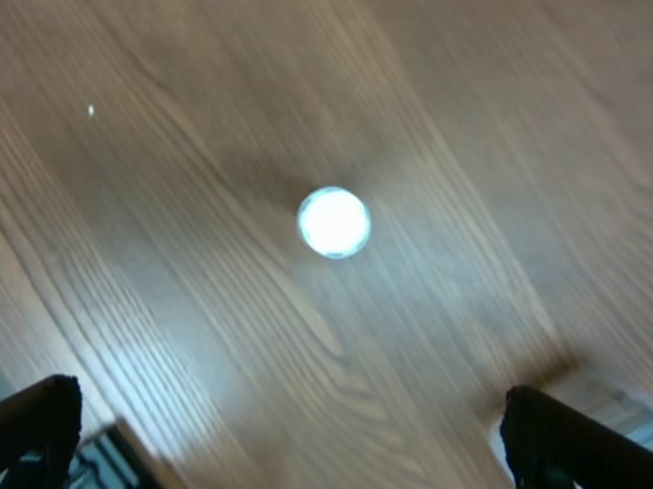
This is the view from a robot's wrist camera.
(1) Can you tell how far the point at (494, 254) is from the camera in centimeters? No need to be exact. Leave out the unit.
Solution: 37
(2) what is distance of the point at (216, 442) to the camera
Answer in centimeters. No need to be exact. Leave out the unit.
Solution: 38
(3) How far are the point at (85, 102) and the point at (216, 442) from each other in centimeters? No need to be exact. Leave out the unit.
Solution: 31
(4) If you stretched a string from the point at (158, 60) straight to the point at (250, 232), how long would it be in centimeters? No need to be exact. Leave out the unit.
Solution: 16
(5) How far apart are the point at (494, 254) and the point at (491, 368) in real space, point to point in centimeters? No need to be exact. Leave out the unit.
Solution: 10
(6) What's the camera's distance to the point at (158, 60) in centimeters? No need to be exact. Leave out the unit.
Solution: 34
